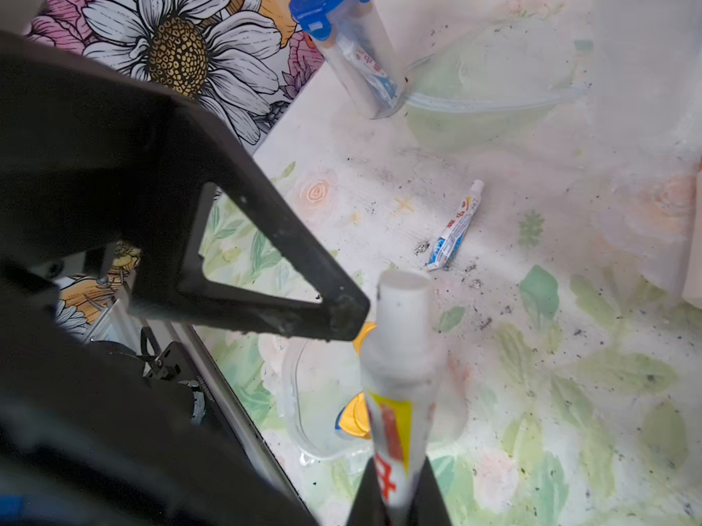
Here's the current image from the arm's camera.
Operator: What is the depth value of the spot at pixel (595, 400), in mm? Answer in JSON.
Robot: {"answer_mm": 226}
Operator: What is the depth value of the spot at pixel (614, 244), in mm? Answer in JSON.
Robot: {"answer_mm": 257}
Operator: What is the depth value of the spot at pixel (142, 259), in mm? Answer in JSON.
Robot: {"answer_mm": 119}
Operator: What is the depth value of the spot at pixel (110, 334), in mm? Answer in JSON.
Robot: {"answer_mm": 581}
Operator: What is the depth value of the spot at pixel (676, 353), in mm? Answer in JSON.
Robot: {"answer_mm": 211}
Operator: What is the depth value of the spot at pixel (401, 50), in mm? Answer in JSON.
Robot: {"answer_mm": 497}
